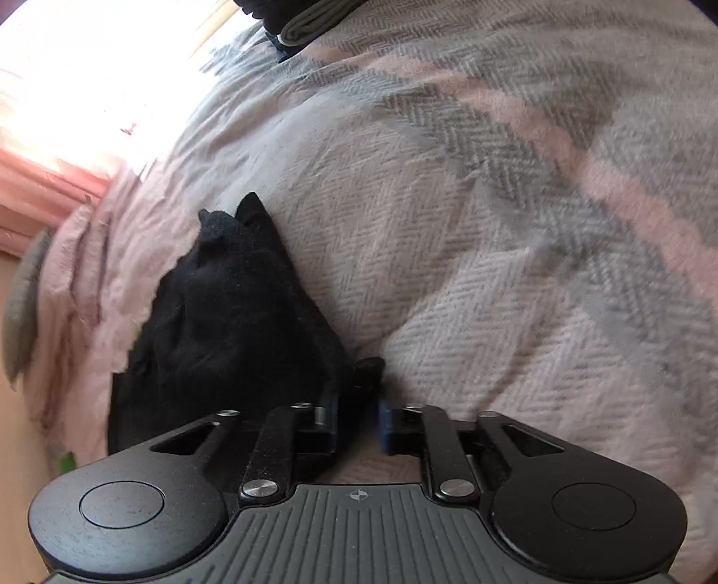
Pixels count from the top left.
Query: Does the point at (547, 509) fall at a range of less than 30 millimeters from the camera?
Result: no
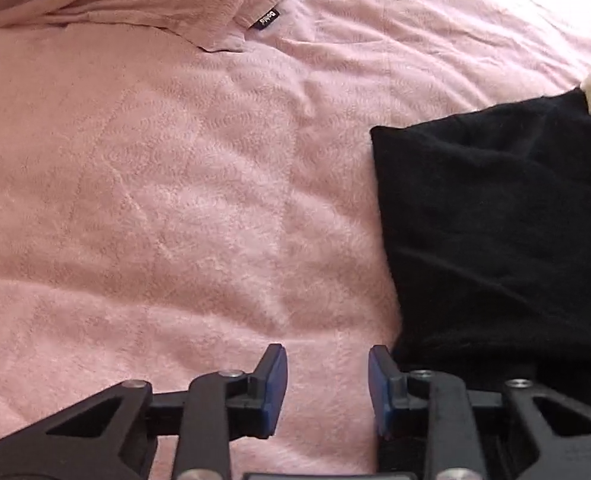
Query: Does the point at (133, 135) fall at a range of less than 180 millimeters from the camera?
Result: no
